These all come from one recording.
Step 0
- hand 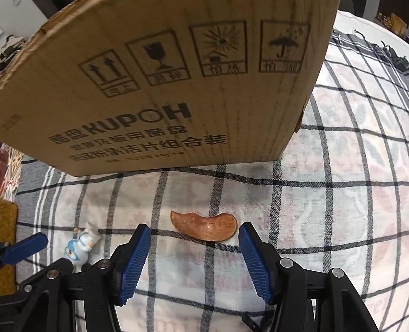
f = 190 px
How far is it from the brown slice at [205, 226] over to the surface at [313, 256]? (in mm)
98
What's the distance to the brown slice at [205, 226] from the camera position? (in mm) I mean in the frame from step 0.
139
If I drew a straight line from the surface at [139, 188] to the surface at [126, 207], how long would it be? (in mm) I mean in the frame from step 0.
23
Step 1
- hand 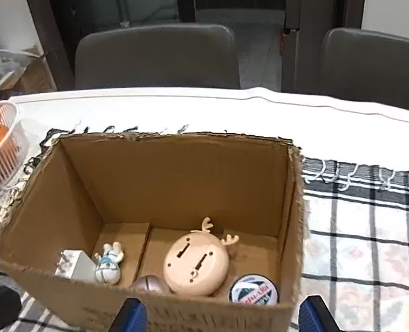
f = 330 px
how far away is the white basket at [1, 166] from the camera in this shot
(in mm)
483
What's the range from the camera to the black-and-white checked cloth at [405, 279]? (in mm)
311
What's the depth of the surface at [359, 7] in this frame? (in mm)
1120
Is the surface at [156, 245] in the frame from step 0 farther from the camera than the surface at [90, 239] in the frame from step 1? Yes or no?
No
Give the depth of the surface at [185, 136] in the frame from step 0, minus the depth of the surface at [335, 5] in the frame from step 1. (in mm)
-1222
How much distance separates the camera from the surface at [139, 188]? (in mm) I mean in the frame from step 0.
172
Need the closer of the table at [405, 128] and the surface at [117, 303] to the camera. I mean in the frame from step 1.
surface at [117, 303]
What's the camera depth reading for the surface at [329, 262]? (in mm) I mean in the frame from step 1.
341
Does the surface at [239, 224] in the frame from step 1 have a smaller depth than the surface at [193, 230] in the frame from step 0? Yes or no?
No
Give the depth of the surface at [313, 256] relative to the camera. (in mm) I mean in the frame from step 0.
123
